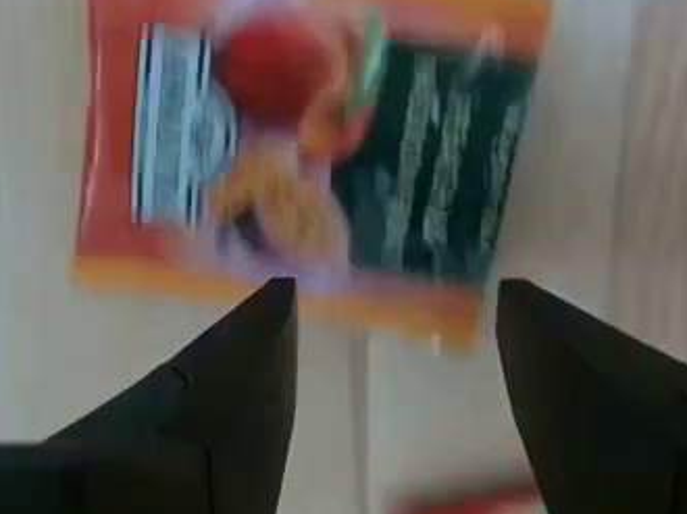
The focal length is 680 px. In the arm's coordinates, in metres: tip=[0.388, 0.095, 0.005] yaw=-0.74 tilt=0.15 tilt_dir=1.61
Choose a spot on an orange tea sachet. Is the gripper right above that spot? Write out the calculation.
Orange tea sachet: at (311, 136)
Spot straight below the gripper: (398, 277)
Offset right in the picture ≈ -0.014 m
Offset up in the picture ≈ 0.025 m
Picture right, in the arm's axes = (cos(yaw), sin(yaw)) = (cos(-0.74), sin(-0.74)) = (0.738, -0.674)
Picture up, in the arm's axes = (-sin(yaw), cos(yaw)) = (0.674, 0.738)
Move = offset right × picture right + offset up × picture up = -0.014 × (0.738, -0.674) + 0.025 × (0.674, 0.738) = (0.007, 0.028) m
New position = tip + move = (0.388, 0.095) + (0.007, 0.028) = (0.395, 0.123) m
Distance to move = √(0.007² + 0.028²) = 0.029 m
Lined up (within 0.02 m)? 0.029 ≥ 0.02, so no
